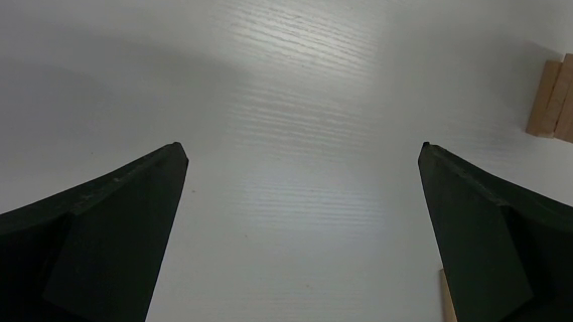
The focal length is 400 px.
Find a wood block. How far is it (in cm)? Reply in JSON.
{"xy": [552, 67], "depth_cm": 37.3}
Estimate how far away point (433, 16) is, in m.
0.318
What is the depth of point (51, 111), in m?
0.233
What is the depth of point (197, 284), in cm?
29.5
